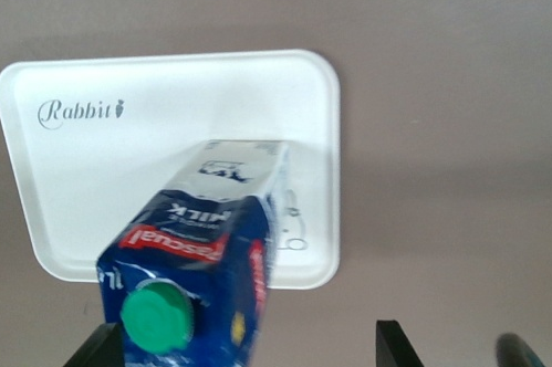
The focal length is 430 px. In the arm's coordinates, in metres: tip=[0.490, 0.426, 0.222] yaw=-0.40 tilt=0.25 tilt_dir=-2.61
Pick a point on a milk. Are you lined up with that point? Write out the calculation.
Milk: pixel (199, 272)
Where the gripper would land: (301, 162)
Error right in the picture ≈ -0.028 m
Error up in the picture ≈ 0.005 m (measured in the arm's xy plane; from this camera angle, the point appears below the landing spot)
Picture right, in the arm's axes = (cos(yaw), sin(yaw)) = (cos(-0.40), sin(-0.40)) = (0.921, -0.389)
Picture up, in the arm's axes = (-sin(yaw), cos(yaw)) = (0.389, 0.921)
Move = error right × picture right + error up × picture up = -0.028 × (0.921, -0.389) + 0.005 × (0.389, 0.921) = (-0.024, 0.015) m
New position = tip + move = (0.490, 0.426) + (-0.024, 0.015) = (0.466, 0.441) m
Distance to move = √((-0.024)² + 0.015²) = 0.028 m
Lined up (within 0.02 m)? 0.028 ≥ 0.02, so no
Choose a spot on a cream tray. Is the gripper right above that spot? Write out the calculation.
Cream tray: pixel (144, 127)
Where the gripper would land: (301, 162)
Error right in the picture ≈ -0.141 m
Error up in the picture ≈ 0.027 m
Picture right, in the arm's axes = (cos(yaw), sin(yaw)) = (cos(-0.40), sin(-0.40)) = (0.921, -0.389)
Picture up, in the arm's axes = (-sin(yaw), cos(yaw)) = (0.389, 0.921)
Move = error right × picture right + error up × picture up = -0.141 × (0.921, -0.389) + 0.027 × (0.389, 0.921) = (-0.119, 0.080) m
New position = tip + move = (0.490, 0.426) + (-0.119, 0.080) = (0.371, 0.506) m
Distance to move = √((-0.119)² + 0.080²) = 0.143 m
Lined up (within 0.02 m)? 0.143 ≥ 0.02, so no
